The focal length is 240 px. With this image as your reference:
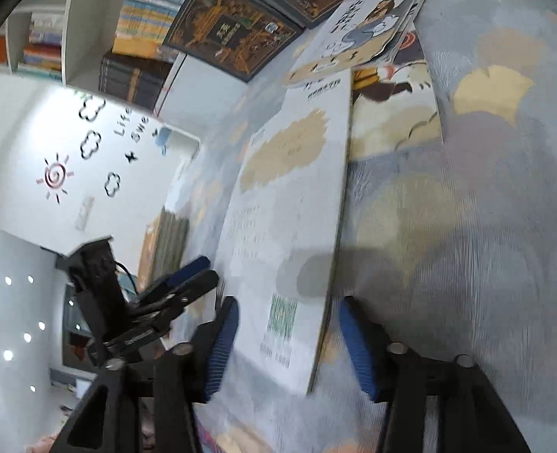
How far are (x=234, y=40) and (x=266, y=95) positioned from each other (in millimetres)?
223

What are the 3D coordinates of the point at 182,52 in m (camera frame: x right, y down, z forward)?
(-0.214, -0.387, 0.394)

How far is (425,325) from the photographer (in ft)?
0.21

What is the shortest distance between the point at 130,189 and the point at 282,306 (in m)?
1.83

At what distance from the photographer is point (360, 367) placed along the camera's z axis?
0.224 feet

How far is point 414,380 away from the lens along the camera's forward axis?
0.155 feet

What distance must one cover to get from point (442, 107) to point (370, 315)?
100mm

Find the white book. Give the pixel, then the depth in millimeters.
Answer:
(285, 238), 146 millimeters

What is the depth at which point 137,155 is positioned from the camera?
1.61 m

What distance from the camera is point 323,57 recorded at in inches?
7.85

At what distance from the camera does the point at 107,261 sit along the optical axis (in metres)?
0.23

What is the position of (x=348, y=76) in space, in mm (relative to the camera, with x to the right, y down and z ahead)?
(52, -115, 150)

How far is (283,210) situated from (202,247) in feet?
0.50

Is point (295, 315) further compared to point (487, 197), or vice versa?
point (295, 315)

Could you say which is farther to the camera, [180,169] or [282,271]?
[180,169]

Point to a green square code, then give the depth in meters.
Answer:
(283, 313), 0.126 meters

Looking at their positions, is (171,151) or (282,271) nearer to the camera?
(282,271)

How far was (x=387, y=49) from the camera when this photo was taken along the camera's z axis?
0.12 meters

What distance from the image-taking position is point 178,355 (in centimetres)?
6.7
